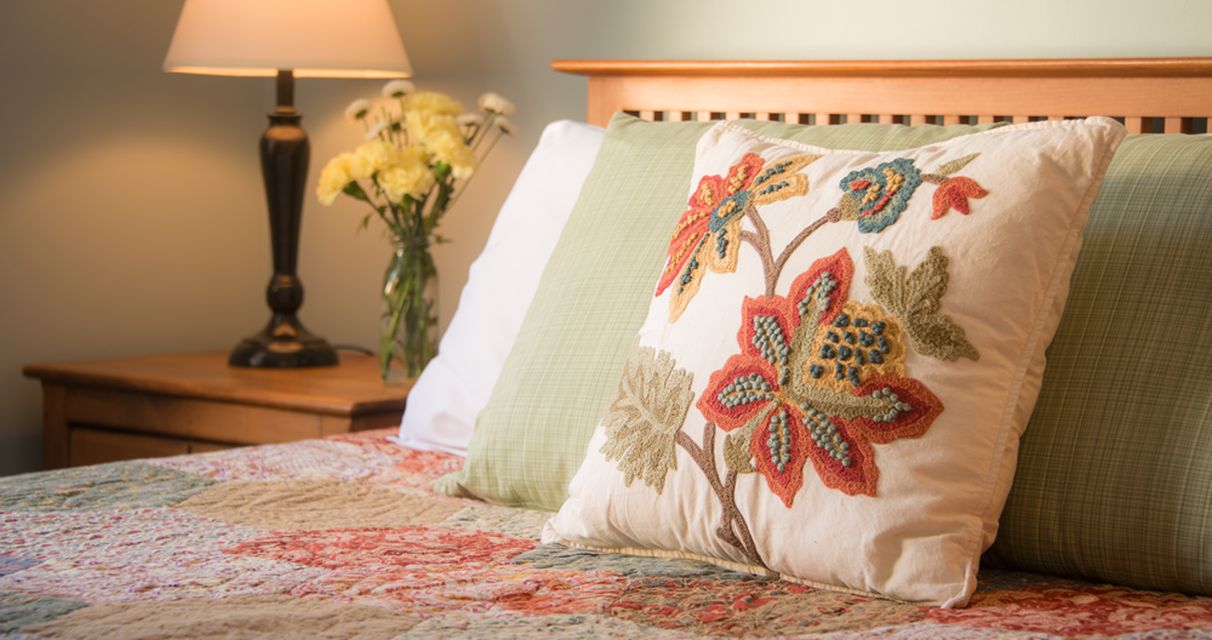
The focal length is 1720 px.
<question>Along whichever side is longest, how long is the yellow flower bouquet? Use m. Tell me briefly.</question>
<answer>Approximately 0.41 m.</answer>
<question>Is the width of the glass vase above 0.05 m? (Y/N)</question>
<answer>Y.</answer>
<question>Judging by the image, how wide do you think the cream embroidered pillow at (844, 360) is? Use m. Tell me briefly.</question>
<answer>About 0.38 m across.</answer>
<question>Give me the depth of the green plaid pillow at (607, 303). Use m. Tell me briefly.</question>
<answer>About 1.71 m from the camera.</answer>
<question>Which measures more along its longest side: the cream embroidered pillow at (844, 360) or the glass vase? Answer in a sentence.</question>
<answer>The cream embroidered pillow is physically larger.</answer>
